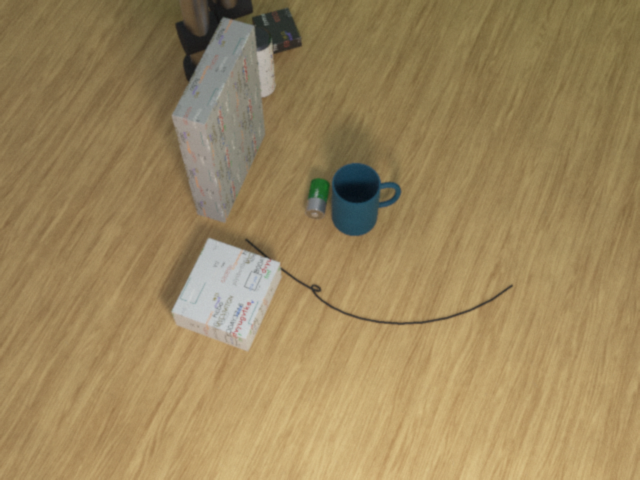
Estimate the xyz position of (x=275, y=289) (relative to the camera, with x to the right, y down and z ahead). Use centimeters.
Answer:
(-7.1, 7.9, 138.1)

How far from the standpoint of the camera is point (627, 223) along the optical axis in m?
1.44

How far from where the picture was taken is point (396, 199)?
1414 millimetres

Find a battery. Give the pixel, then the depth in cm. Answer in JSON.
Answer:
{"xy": [317, 198], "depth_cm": 142.6}

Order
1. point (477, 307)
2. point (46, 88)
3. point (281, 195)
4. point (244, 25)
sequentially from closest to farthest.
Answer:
1. point (244, 25)
2. point (477, 307)
3. point (281, 195)
4. point (46, 88)

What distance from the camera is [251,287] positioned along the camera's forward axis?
52.26 inches

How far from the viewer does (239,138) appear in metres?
1.38

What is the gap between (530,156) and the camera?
1.50 m

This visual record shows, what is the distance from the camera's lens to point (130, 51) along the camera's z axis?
1.61 m

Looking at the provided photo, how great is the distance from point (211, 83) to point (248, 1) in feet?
1.10

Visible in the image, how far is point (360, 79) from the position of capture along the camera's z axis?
1.58 m

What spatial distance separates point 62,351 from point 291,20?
72.8 centimetres

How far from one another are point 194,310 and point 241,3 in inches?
21.67

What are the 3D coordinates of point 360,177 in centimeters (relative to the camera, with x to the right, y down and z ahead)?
(6.6, -10.1, 140.6)

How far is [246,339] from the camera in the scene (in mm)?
1297

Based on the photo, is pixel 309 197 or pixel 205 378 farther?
pixel 309 197

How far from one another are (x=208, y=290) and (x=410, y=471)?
40.2 cm

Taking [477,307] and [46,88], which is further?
[46,88]
